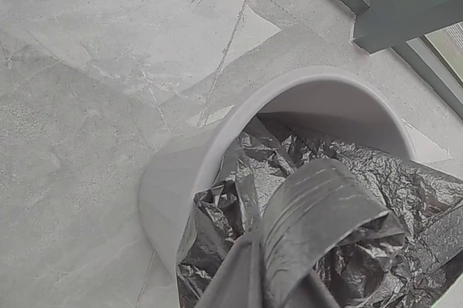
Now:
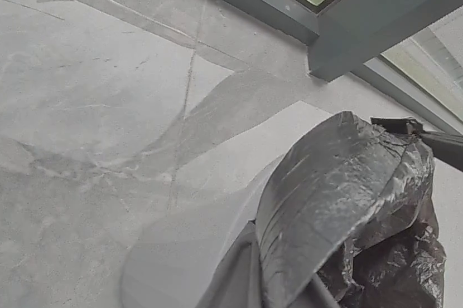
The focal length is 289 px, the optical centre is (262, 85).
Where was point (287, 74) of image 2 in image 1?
[330, 36]
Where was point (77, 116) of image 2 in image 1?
[135, 31]
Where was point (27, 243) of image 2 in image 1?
[70, 127]
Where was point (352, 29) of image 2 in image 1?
[402, 5]
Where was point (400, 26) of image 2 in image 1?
[447, 11]
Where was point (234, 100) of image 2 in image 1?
[276, 47]
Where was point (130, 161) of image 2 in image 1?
[172, 78]
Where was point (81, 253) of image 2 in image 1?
[114, 145]
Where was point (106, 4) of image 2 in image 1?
out of view
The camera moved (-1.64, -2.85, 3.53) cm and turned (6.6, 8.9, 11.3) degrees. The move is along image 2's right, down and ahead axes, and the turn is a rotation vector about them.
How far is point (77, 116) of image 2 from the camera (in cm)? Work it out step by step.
Same point in image 1: (135, 31)
Lens distortion: too large to triangulate
Depth ~ 30.1 cm
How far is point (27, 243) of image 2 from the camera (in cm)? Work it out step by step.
Same point in image 1: (70, 127)
Lens distortion: too large to triangulate
Depth ~ 21.2 cm
